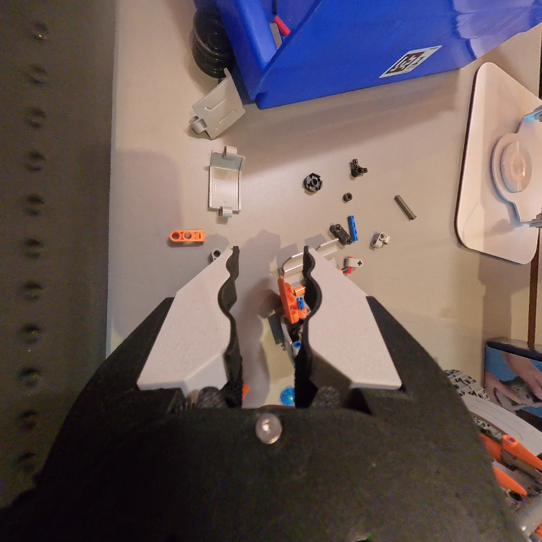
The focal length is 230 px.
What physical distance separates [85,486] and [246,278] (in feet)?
0.477

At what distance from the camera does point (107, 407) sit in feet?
0.185

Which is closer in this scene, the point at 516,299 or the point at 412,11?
the point at 412,11

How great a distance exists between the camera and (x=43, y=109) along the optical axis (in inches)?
4.62

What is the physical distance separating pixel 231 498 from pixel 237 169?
0.181 m

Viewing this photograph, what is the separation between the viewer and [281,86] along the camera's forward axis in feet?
0.512

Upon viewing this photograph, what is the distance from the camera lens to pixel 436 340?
25.9cm

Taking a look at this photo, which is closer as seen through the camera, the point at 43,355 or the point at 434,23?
the point at 43,355

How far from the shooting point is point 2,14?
0.111 m

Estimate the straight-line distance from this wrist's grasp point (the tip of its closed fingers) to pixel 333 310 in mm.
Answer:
77

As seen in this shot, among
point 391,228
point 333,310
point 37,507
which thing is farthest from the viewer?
point 391,228

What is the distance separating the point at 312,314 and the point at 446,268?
25.7 centimetres

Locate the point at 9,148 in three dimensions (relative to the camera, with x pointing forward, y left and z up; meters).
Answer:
(0.113, 0.130, 0.061)

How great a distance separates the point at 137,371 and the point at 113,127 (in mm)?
163

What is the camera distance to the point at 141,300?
156 millimetres

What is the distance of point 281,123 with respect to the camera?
0.189 m

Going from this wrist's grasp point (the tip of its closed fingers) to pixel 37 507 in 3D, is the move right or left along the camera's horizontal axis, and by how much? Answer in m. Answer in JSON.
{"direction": "left", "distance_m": 0.043}

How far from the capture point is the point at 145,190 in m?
0.156

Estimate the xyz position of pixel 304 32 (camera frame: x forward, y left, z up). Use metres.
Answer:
(0.112, -0.017, 0.117)

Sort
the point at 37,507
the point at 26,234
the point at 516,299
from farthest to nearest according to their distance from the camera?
1. the point at 516,299
2. the point at 26,234
3. the point at 37,507

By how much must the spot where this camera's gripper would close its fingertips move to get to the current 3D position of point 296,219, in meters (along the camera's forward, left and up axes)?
(0.044, -0.021, 0.030)

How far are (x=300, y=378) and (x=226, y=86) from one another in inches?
8.77

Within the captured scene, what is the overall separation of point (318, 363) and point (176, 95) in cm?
19.6

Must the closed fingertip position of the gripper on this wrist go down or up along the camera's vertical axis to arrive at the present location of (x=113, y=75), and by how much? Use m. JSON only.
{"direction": "up", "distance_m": 0.107}

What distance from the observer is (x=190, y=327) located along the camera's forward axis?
7.8 cm

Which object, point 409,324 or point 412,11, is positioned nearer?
point 412,11

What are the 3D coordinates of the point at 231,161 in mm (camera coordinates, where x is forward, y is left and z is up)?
(167, 29, 80)
